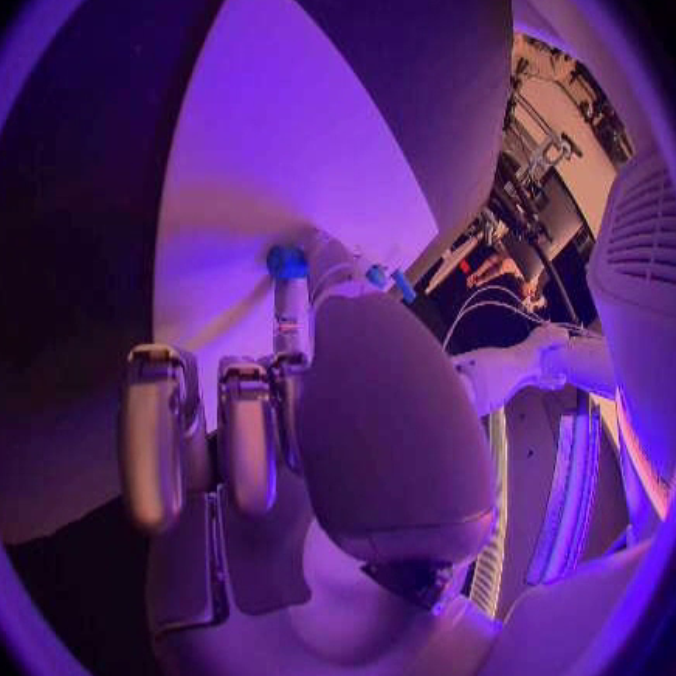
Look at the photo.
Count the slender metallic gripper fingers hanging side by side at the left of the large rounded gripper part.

Two are clearly visible

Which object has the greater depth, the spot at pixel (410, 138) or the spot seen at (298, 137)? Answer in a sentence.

The spot at pixel (410, 138) is further.

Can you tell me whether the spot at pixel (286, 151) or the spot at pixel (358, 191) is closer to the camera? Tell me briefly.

Closer: the spot at pixel (286, 151)

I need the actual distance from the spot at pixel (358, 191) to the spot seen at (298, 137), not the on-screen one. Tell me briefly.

5.9 cm

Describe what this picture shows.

A fisheye view under purple light shows a robotic hand with metallic fingers and a large rounded thumb-like part, near a pale tube with blue fittings and thin clear tubing, with a cluttered room in the background.

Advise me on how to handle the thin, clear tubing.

Move it gently, without pulling, bending sharply or snagging it.

